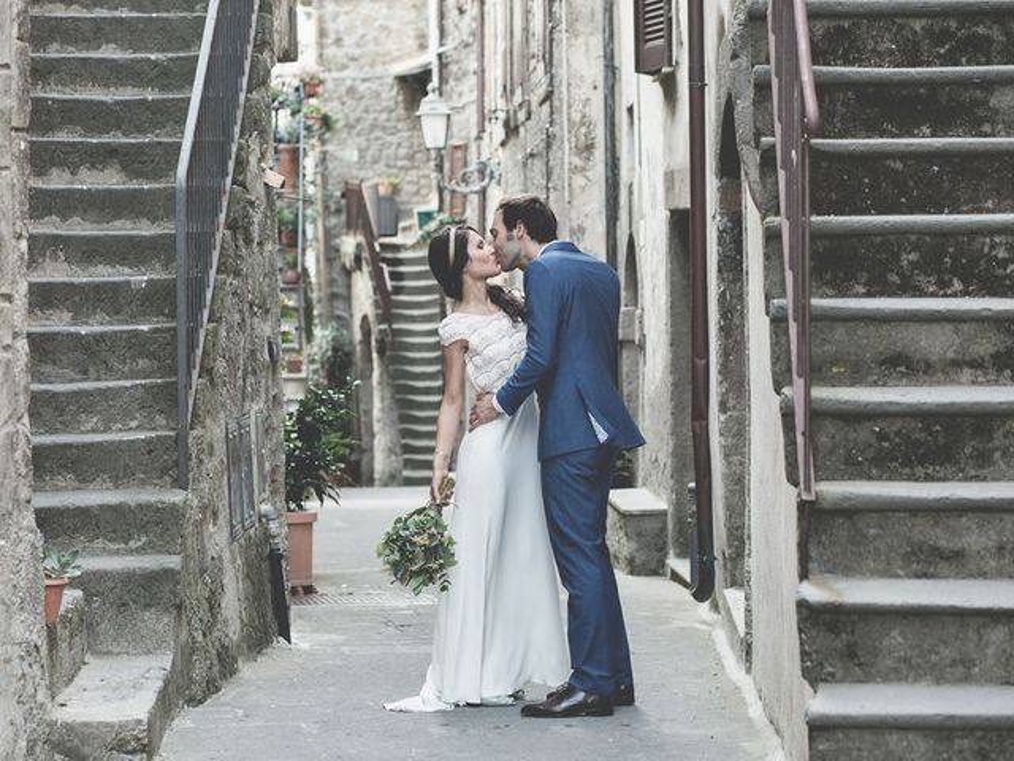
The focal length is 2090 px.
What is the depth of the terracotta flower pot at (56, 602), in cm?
626.6
